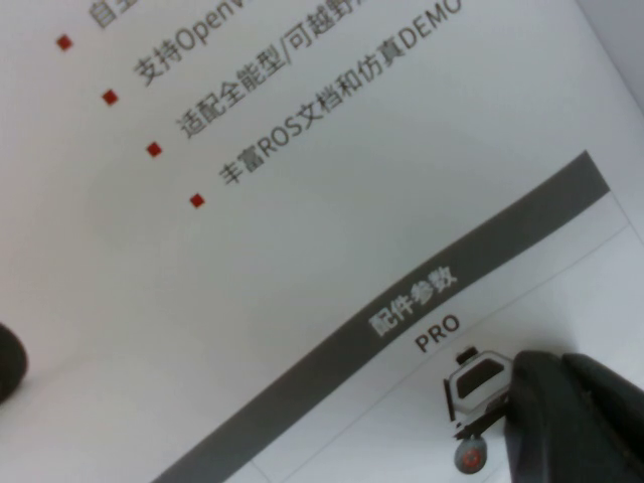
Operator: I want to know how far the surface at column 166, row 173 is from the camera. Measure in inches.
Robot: 4.6 in
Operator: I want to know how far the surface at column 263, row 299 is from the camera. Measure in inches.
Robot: 4.8 in
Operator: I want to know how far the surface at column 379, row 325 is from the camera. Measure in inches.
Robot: 4.8 in
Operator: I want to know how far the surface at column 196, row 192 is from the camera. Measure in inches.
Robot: 4.7 in
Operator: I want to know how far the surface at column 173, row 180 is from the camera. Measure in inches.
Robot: 4.6 in
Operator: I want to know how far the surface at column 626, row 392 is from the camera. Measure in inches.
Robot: 3.7 in
